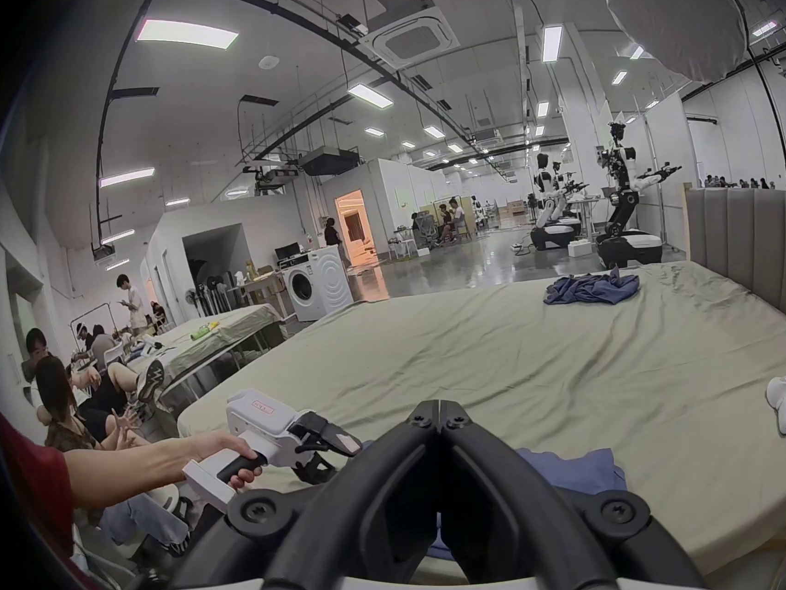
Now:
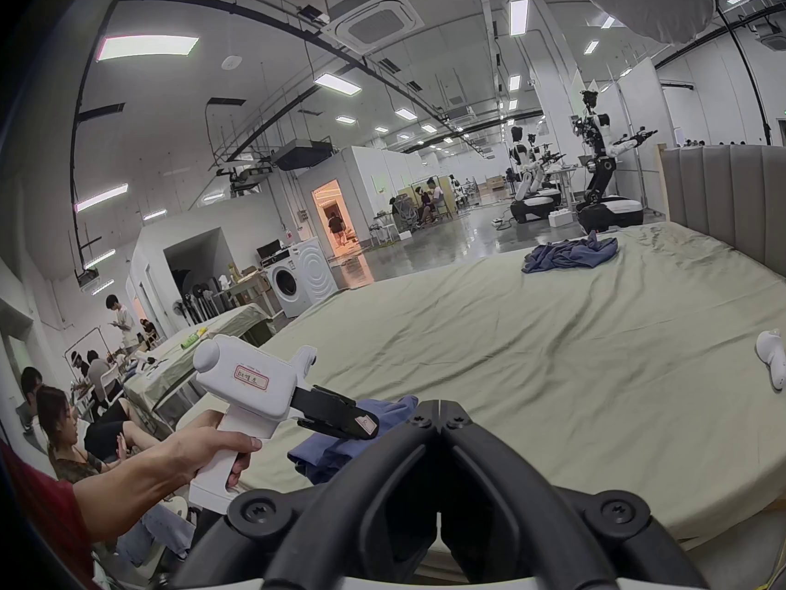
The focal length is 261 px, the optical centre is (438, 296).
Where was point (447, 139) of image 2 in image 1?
[472, 160]
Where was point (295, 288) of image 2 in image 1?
[310, 293]
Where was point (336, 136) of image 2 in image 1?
[364, 147]
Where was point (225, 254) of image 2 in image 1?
[243, 251]
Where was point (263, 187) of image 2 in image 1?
[287, 189]
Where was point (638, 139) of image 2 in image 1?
[662, 174]
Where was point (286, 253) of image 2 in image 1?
[305, 258]
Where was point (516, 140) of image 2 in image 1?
[541, 167]
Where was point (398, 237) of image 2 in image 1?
[417, 253]
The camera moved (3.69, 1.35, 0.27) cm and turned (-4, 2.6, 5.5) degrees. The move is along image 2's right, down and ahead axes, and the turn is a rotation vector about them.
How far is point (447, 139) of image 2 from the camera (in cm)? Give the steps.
Same point in image 1: (472, 160)
Lens distortion: too large to triangulate
Depth by eye ~ 694.0 cm
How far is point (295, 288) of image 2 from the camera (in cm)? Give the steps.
Same point in image 1: (310, 293)
Lens distortion: too large to triangulate
Depth by eye ~ 289.7 cm
